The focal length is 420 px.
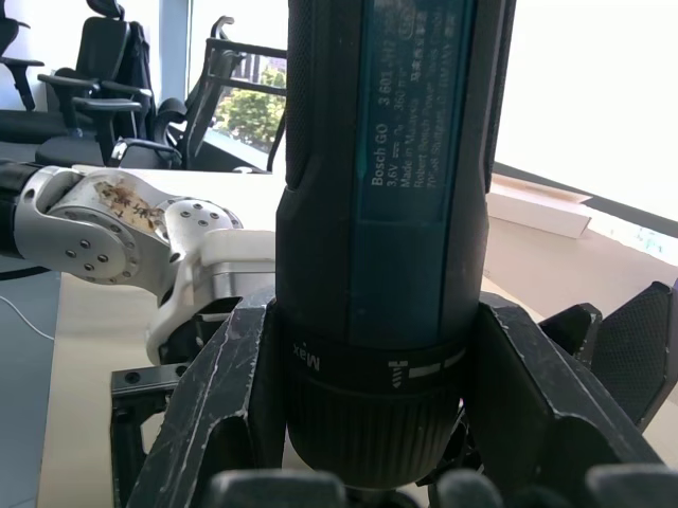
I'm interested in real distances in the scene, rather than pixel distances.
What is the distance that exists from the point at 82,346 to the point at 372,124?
257 millimetres

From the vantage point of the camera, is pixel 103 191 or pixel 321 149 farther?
pixel 103 191

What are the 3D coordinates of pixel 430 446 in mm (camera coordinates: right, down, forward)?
(18, 39, 80)

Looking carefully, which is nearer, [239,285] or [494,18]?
[494,18]

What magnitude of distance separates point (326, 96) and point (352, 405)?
0.172 ft

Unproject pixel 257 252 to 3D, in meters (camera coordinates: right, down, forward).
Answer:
(-0.037, 0.002, 0.188)

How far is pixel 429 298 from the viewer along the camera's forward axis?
6.8 centimetres

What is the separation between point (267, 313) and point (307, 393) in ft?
0.054

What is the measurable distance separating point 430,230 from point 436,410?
3.5cm

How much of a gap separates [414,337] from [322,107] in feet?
0.131

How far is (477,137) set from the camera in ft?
0.211

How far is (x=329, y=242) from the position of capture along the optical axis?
0.218 ft

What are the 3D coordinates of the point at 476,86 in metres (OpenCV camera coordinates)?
(0.021, -0.024, 0.062)

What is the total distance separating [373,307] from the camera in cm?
6.8

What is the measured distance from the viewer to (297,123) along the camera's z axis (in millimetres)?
67

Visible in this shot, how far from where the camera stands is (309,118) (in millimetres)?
65

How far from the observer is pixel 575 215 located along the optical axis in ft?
2.150

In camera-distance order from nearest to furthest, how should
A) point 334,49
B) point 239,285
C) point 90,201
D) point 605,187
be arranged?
point 334,49, point 239,285, point 90,201, point 605,187

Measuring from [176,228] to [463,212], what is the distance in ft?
0.667

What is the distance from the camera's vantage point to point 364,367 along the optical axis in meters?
0.070

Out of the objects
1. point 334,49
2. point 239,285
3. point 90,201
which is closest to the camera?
point 334,49

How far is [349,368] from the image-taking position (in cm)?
7.1

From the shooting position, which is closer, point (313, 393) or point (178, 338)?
point (313, 393)
